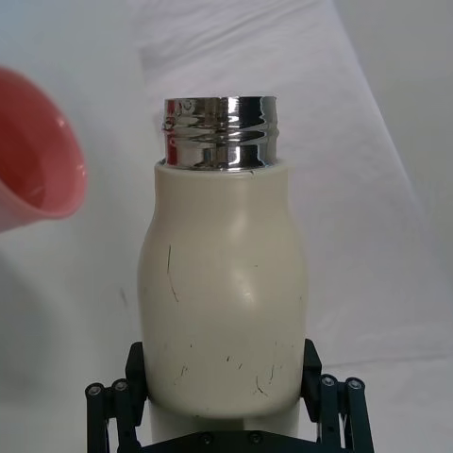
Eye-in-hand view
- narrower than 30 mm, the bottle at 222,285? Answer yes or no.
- No
